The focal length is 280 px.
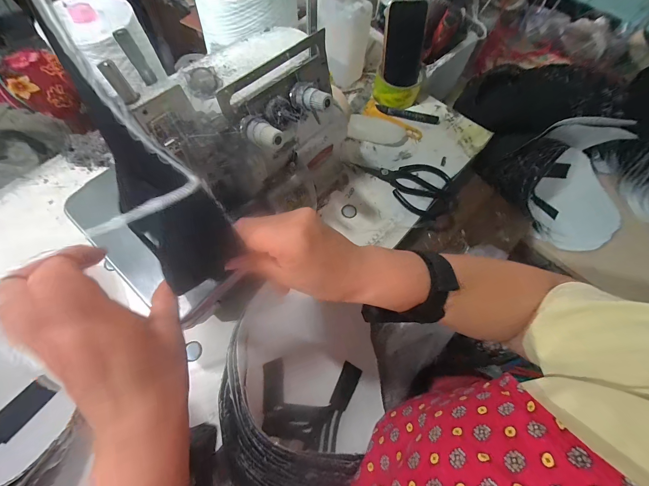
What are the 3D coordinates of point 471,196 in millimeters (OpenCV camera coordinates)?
(277, -88, 524)

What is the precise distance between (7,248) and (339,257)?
53.5 cm

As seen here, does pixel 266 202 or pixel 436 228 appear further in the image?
pixel 436 228

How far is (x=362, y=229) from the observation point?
17.60 inches

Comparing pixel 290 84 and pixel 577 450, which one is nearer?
pixel 577 450

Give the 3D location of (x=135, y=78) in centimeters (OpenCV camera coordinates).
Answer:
(-26.8, -23.3, 39.2)

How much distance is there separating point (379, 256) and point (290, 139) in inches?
6.79

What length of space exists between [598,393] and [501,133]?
1.597 feet

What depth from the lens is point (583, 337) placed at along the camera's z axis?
0.681ft

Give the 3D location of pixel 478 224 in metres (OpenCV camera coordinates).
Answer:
(0.287, -0.035, 0.517)

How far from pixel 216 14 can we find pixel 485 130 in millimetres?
502

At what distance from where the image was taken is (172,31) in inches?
55.53

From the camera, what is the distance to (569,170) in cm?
60.9

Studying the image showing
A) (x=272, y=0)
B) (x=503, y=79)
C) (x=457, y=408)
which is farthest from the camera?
(x=503, y=79)

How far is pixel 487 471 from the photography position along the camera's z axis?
17.9 cm

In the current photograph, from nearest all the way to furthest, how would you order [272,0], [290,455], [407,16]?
[290,455] → [272,0] → [407,16]

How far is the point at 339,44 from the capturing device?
0.50 metres

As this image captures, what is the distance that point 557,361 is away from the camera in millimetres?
224

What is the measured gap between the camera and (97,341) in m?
0.16

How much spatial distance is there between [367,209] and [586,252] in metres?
0.53

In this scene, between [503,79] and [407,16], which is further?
[503,79]

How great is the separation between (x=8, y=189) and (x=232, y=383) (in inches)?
19.62

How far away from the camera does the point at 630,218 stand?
0.52 metres
